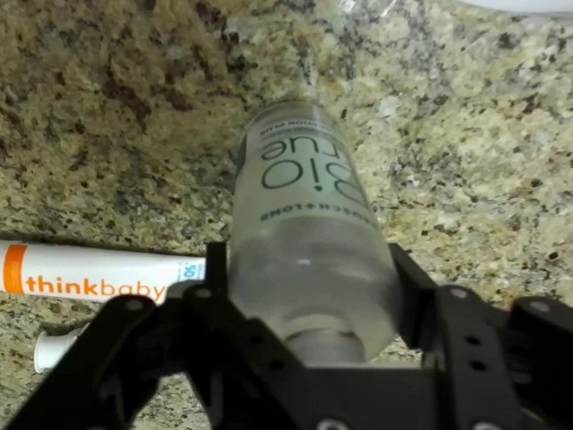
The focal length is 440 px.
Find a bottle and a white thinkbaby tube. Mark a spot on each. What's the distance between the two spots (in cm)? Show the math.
Bottle: pixel (313, 281), depth ≈ 12.8 cm
White thinkbaby tube: pixel (56, 270), depth ≈ 28.1 cm
Difference across the image ≈ 13.5 cm
Depth difference = 28.1 − 12.8 = 15.3 cm
Straight-line distance = √(difference across the image² + depth difference²) = √(13.5² + 15.3²) = 20.4 cm
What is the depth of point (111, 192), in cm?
27.2
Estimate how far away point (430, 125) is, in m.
0.229
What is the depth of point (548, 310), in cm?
11.3
